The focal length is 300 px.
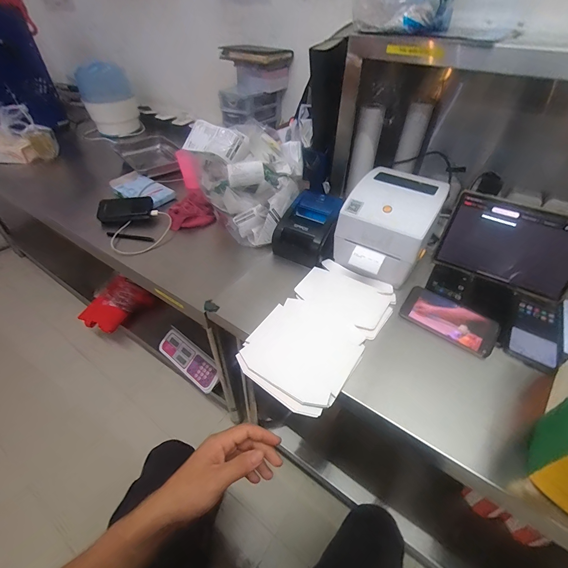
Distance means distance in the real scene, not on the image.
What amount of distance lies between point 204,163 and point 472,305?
2.312 feet

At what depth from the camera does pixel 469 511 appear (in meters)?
0.898

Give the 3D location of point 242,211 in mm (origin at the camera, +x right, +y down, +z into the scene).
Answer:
(-101, -178, 727)

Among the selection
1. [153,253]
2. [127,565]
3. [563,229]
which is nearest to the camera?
[127,565]

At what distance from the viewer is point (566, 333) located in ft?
1.787

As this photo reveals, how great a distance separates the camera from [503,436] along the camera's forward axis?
1.763 ft

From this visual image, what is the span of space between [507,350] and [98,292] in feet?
5.118

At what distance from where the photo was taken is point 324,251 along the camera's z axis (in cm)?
66.7

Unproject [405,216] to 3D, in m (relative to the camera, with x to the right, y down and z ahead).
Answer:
(0.231, -0.128, 0.562)

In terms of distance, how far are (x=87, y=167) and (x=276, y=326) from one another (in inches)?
40.17

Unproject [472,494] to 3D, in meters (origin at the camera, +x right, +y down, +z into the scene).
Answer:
(0.555, 0.622, 0.873)

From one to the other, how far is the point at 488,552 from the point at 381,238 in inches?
38.27

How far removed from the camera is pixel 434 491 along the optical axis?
113.4cm

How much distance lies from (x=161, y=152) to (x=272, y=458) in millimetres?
1269

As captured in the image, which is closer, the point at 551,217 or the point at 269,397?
the point at 551,217

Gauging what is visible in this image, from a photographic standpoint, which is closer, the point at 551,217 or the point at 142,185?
the point at 551,217

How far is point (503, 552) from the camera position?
32.25 inches

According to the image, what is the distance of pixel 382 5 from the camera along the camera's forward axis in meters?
0.550

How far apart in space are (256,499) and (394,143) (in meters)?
1.248

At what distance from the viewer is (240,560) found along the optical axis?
91.7 centimetres

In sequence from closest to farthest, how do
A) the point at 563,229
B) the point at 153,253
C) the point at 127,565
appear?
the point at 127,565 → the point at 563,229 → the point at 153,253

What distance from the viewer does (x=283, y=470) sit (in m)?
1.094
